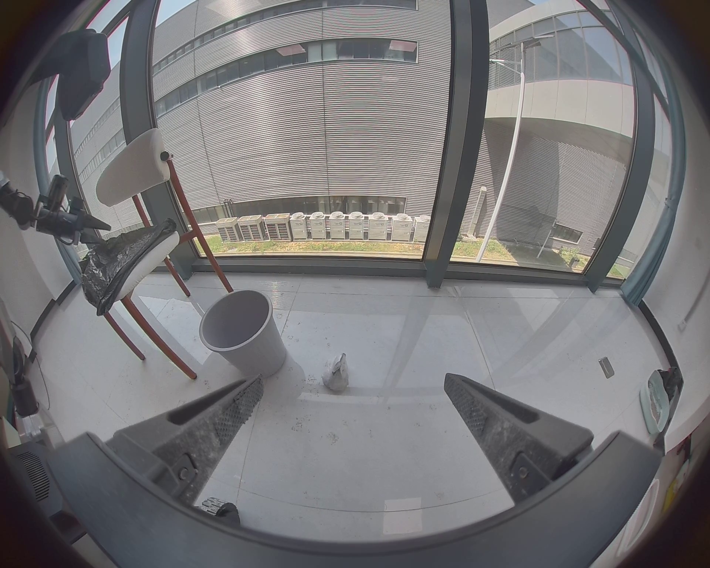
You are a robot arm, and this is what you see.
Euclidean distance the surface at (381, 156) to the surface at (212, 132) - 79.8 centimeters.
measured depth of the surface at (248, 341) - 43.3 centimeters.
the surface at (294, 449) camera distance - 42.7 centimeters.
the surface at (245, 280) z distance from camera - 97.9 centimeters.
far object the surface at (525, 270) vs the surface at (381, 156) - The surface at (525, 270).
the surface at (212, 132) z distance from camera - 62.1 centimeters.
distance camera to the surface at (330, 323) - 77.1 centimeters.
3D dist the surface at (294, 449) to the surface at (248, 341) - 33.8 centimeters.
